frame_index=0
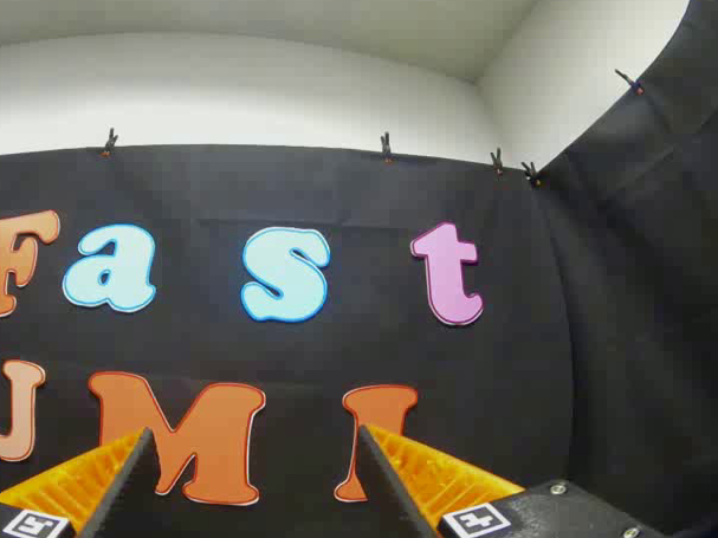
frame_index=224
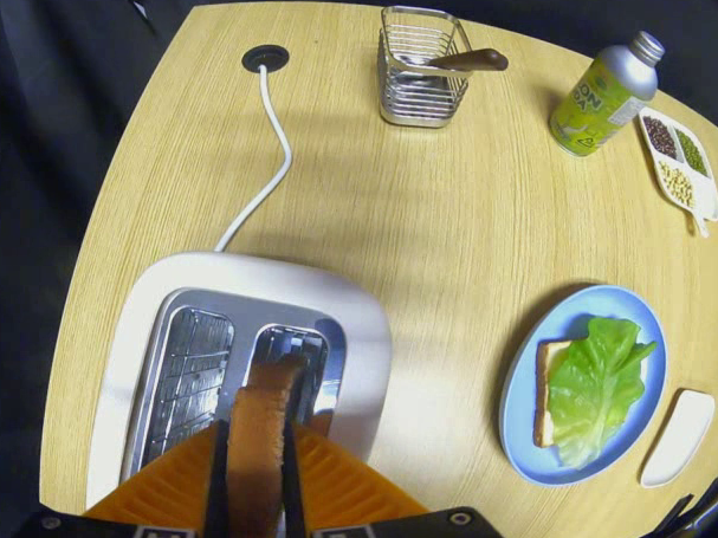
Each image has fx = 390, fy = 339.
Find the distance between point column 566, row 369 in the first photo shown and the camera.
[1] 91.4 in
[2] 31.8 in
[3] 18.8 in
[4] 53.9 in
2
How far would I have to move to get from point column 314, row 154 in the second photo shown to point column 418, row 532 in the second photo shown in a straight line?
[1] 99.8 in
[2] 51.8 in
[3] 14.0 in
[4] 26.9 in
3
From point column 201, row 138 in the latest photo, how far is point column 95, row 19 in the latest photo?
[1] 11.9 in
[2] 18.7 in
2
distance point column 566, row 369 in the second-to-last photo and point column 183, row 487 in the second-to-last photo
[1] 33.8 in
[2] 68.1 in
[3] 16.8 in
1
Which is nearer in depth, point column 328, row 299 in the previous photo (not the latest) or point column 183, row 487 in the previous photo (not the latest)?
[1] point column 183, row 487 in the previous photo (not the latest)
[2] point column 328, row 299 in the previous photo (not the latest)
1
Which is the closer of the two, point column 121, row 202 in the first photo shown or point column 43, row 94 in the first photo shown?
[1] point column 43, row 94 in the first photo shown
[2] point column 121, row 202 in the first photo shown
2
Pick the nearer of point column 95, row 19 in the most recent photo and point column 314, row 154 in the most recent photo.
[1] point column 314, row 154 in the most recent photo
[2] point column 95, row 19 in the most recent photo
1
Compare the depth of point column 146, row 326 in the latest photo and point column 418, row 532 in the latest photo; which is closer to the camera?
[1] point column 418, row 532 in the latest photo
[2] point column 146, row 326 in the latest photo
1
